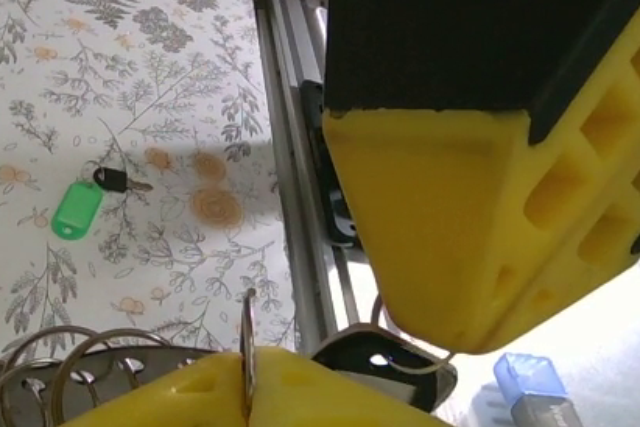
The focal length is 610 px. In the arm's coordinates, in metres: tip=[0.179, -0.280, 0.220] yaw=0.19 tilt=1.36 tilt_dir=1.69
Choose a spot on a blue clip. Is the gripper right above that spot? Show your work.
Blue clip: at (541, 396)
Going straight down, the gripper lands: below the picture
Error right in the picture ≈ 0.258 m
Error up in the picture ≈ 0.146 m
Picture right, in the arm's axes = (cos(yaw), sin(yaw)) = (cos(0.19), sin(0.19)) = (0.982, 0.189)
Picture up, in the arm's axes = (-sin(yaw), cos(yaw)) = (-0.189, 0.982)
Move = error right · picture right + error up · picture up = 0.258 · (0.982, 0.189) + 0.146 · (-0.189, 0.982) = (0.226, 0.192) m
New position = tip + move = (0.179, -0.280) + (0.226, 0.192) = (0.405, -0.088) m
Distance to move = √(0.226² + 0.192²) = 0.297 m
Lined up (within 0.02 m)? 0.297 ≥ 0.02, so no
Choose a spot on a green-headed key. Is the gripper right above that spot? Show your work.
Green-headed key: at (73, 209)
Going straight down, the gripper lands: below the picture
Error right in the picture ≈ -0.041 m
Error up in the picture ≈ 0.219 m
Picture right, in the arm's axes = (cos(yaw), sin(yaw)) = (cos(0.19), sin(0.19)) = (0.982, 0.189)
Picture up, in the arm's axes = (-sin(yaw), cos(yaw)) = (-0.189, 0.982)
Move = error right · picture right + error up · picture up = -0.041 · (0.982, 0.189) + 0.219 · (-0.189, 0.982) = (-0.082, 0.207) m
New position = tip + move = (0.179, -0.280) + (-0.082, 0.207) = (0.097, -0.073) m
Distance to move = √((-0.082)² + 0.207²) = 0.223 m
Lined up (within 0.02 m)? 0.223 ≥ 0.02, so no
